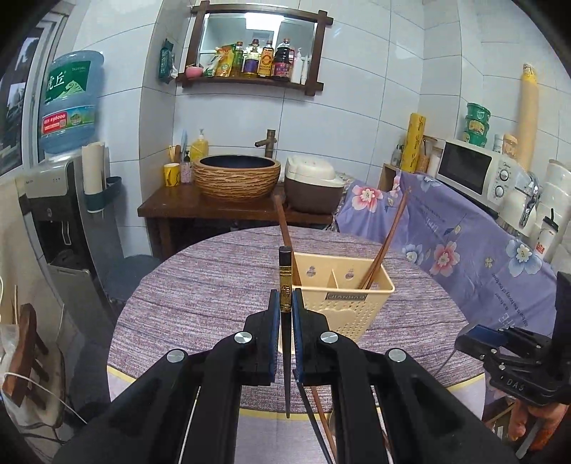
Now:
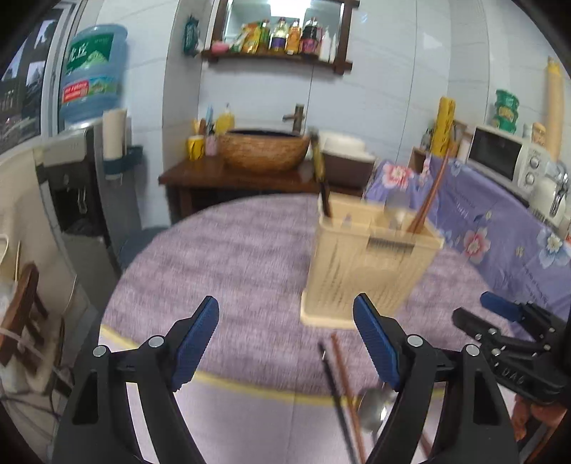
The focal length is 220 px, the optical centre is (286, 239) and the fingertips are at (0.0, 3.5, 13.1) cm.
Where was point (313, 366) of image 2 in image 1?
[290, 390]
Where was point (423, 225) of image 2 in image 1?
[380, 268]
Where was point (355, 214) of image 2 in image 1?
[318, 265]
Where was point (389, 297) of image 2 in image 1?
[351, 329]
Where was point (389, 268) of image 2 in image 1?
[348, 310]
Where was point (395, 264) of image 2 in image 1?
[352, 307]
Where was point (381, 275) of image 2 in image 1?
[341, 315]
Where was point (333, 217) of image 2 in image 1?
[297, 271]
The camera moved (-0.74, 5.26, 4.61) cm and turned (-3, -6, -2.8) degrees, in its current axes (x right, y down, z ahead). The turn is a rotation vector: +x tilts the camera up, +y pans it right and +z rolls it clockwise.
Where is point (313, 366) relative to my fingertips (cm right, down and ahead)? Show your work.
Match in image 1: (290, 390)
Lens distortion: too large to triangulate
Depth by eye: about 22.8 cm
Right of the camera: about 3.2 cm
Down from the camera: about 15.0 cm
From the fingertips = (right, down, depth) - fingertips = (3.2, 15.0, 22.8) - (0.0, 3.5, 13.1) = (3.2, 11.5, 9.7) cm
Between the fingers? no
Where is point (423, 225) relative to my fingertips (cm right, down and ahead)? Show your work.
Match in image 1: (380, 268)
Lens distortion: too large to triangulate
Depth by eye: about 23.7 cm
Right of the camera: about 17.3 cm
Down from the camera: about -1.8 cm
From the fingertips = (right, down, depth) - fingertips = (17.3, -1.8, 23.7) - (0.0, 3.5, 13.1) = (17.3, -5.3, 10.6) cm
Between the fingers? no
